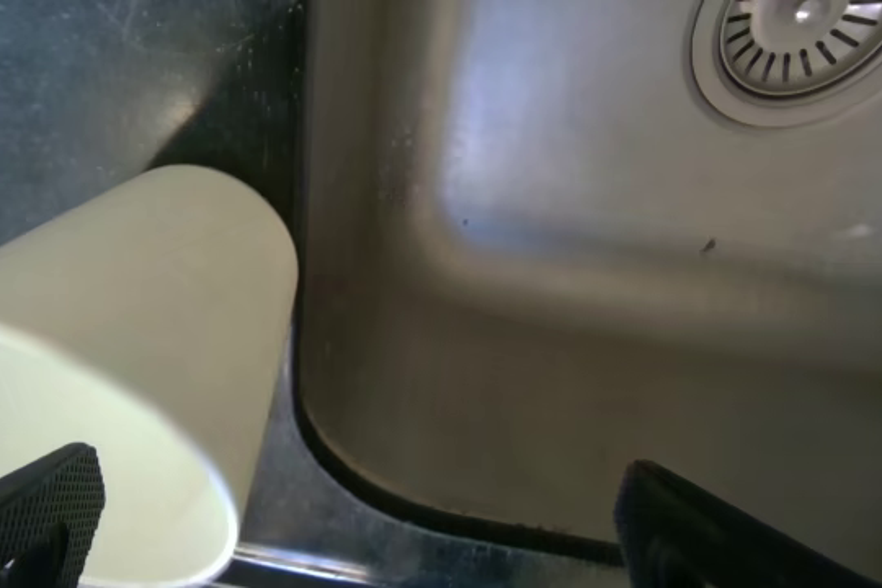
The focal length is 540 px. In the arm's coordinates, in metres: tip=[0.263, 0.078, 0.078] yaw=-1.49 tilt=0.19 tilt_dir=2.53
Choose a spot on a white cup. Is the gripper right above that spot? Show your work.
White cup: at (172, 293)
Where the gripper would land: (425, 99)
Error right in the picture ≈ -0.038 m
Error up in the picture ≈ 0.025 m (as if seen from straight overhead; perspective puts the point's pixel below the landing spot)
Picture right, in the arm's axes = (cos(yaw), sin(yaw)) = (cos(-1.49), sin(-1.49)) = (0.081, -0.997)
Picture up, in the arm's axes = (-sin(yaw), cos(yaw)) = (0.997, 0.081)
Move = error right × picture right + error up × picture up = -0.038 × (0.081, -0.997) + 0.025 × (0.997, 0.081) = (0.022, 0.040) m
New position = tip + move = (0.263, 0.078) + (0.022, 0.040) = (0.285, 0.118) m
Distance to move = √(0.022² + 0.040²) = 0.046 m
Lined up (within 0.02 m)? 0.046 ≥ 0.02, so no
